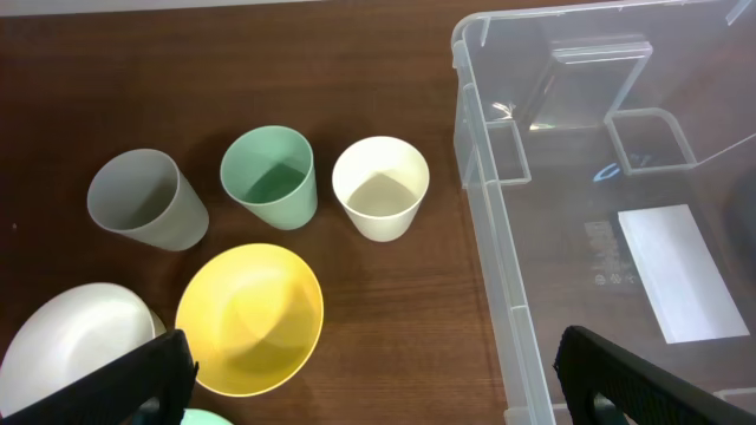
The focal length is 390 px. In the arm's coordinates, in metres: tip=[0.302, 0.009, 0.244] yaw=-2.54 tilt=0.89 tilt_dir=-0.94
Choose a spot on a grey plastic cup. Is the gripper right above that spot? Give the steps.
Grey plastic cup: at (145, 207)
Spot straight below the gripper: (390, 379)
Offset right in the picture ≈ -0.229 m
Offset up in the picture ≈ 0.147 m
Picture right, in the arm's axes = (cos(yaw), sin(yaw)) = (cos(-2.54), sin(-2.54)) = (-0.824, -0.566)
Picture up, in the arm's axes = (-sin(yaw), cos(yaw)) = (0.566, -0.824)
Move = offset right * picture right + offset up * picture up = -0.229 * (-0.824, -0.566) + 0.147 * (0.566, -0.824) = (0.272, 0.008) m
Goal = tip + move = (0.302, 0.009) + (0.272, 0.008) = (0.574, 0.017) m
Distance to move = sqrt(0.272^2 + 0.008^2) = 0.272 m
Lined up (within 0.02 m)? 0.272 >= 0.02, so no
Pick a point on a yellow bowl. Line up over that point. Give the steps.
Yellow bowl: at (251, 306)
Spot straight below the gripper: (390, 379)
Offset right in the picture ≈ -0.126 m
Offset up in the picture ≈ 0.061 m
Picture right, in the arm's axes = (cos(yaw), sin(yaw)) = (cos(-2.54), sin(-2.54)) = (-0.824, -0.566)
Picture up, in the arm's axes = (-sin(yaw), cos(yaw)) = (0.566, -0.824)
Move = offset right * picture right + offset up * picture up = -0.126 * (-0.824, -0.566) + 0.061 * (0.566, -0.824) = (0.138, 0.021) m
Goal = tip + move = (0.302, 0.009) + (0.138, 0.021) = (0.440, 0.030) m
Distance to move = sqrt(0.138^2 + 0.021^2) = 0.140 m
Lined up already (within 0.02 m)? 0.140 >= 0.02, so no
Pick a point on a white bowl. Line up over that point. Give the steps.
White bowl: at (96, 322)
Spot straight below the gripper: (390, 379)
Offset right in the picture ≈ -0.262 m
Offset up in the picture ≈ 0.044 m
Picture right, in the arm's axes = (cos(yaw), sin(yaw)) = (cos(-2.54), sin(-2.54)) = (-0.824, -0.566)
Picture up, in the arm's axes = (-sin(yaw), cos(yaw)) = (0.566, -0.824)
Move = offset right * picture right + offset up * picture up = -0.262 * (-0.824, -0.566) + 0.044 * (0.566, -0.824) = (0.241, 0.112) m
Goal = tip + move = (0.302, 0.009) + (0.241, 0.112) = (0.543, 0.121) m
Distance to move = sqrt(0.241^2 + 0.112^2) = 0.266 m
Lined up already (within 0.02 m)? 0.266 >= 0.02, so no
